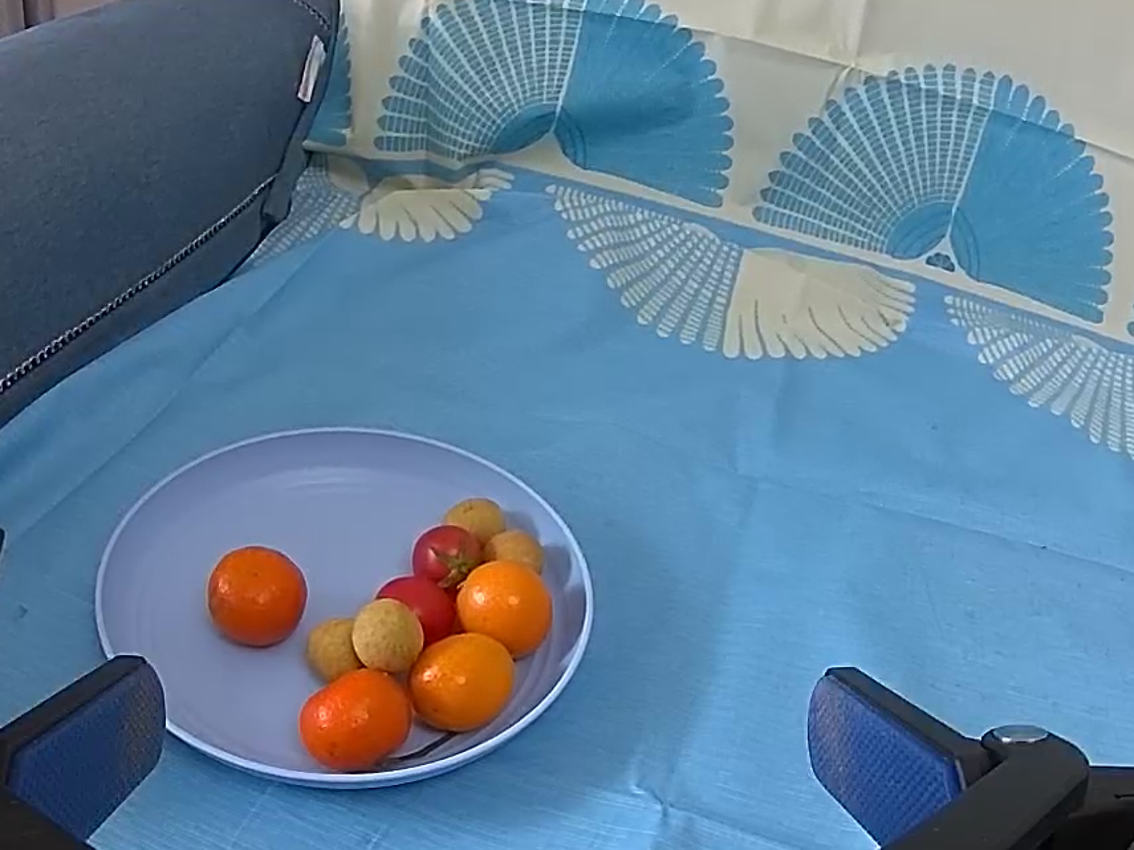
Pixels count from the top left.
Which way, left or right, should the pale blue plate at pixel (340, 501) be dragged across the image to reach the blue sofa armrest at pixel (82, 173)?
A: right
B: left
-> B
In image coordinates, must the pale blue plate at pixel (340, 501) move up or down to reach the blue sofa armrest at pixel (82, 173)?
A: down
B: up
-> B
Is the pale blue plate at pixel (340, 501) narrow enough to fit between the fingers when they open to 300mm?
A: Yes
B: No
-> A
